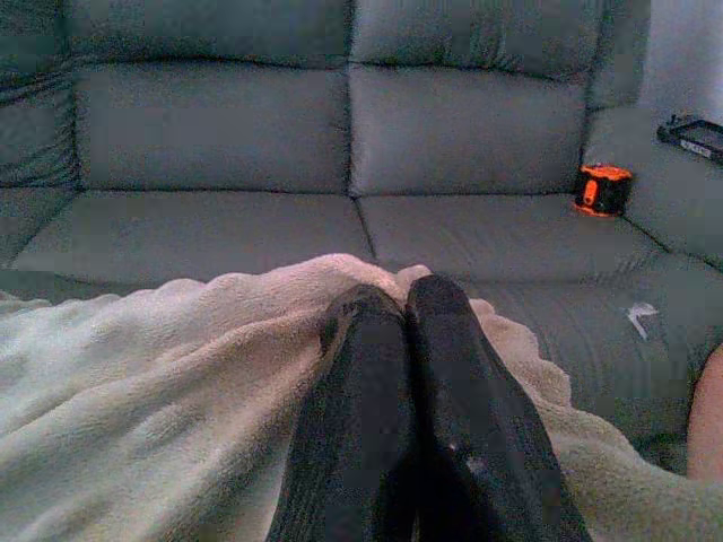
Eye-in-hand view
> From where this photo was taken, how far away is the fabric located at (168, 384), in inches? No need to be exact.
4 in.
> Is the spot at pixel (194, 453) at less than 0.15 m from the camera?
Yes.
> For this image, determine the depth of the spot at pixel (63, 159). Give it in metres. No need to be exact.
0.92 m.
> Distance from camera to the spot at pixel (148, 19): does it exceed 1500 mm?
No.
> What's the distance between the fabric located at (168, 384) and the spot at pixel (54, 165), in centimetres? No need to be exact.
102 cm.
